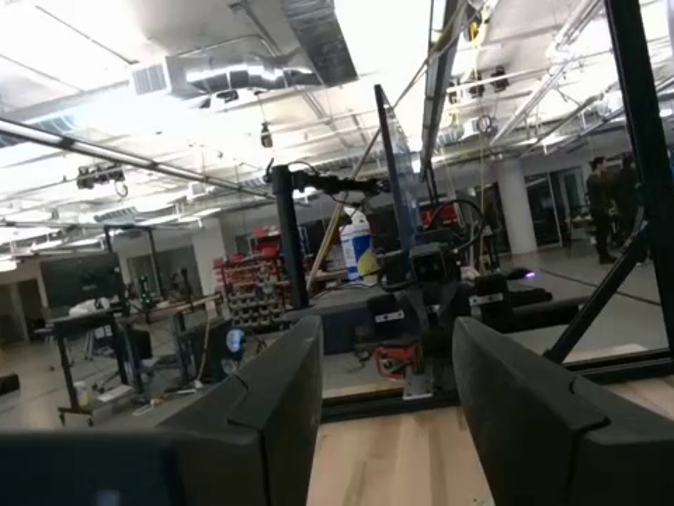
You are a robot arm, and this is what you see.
camera to point (201,117) longer than camera to point (59,110)?
Answer:
yes
At what distance from the camera does point (277,30) appear (feet)?
Answer:
10.7
Distance of point (570,113) from the lens (feet)?
Answer:
14.7
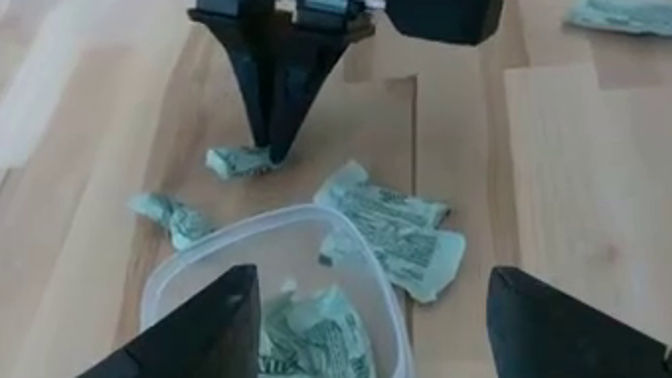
camera to point (145,131) longer than camera to point (336,252)?
Answer:
yes
At what distance from the camera does point (568,101) appear (feet)?
Answer:
1.0
Distance of point (56,36) from the lens (feet)?
Answer:
1.4
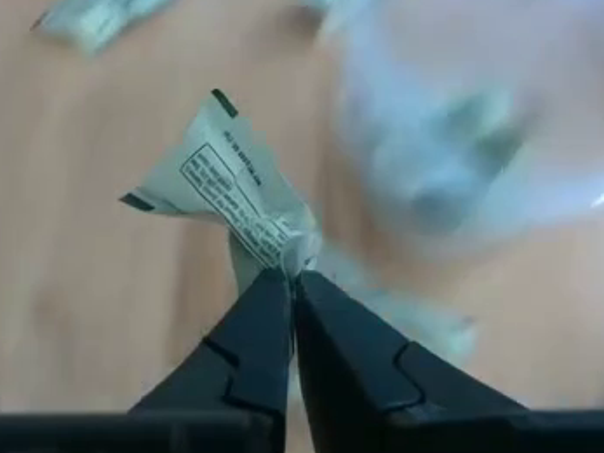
camera to point (502,220) longer than camera to point (79,260)?
Answer:
yes
At what distance from the camera does point (234,39) appear (feet)?
Answer:
0.7
Distance of point (575,4) from the lens (feet)?
Answer:
0.8
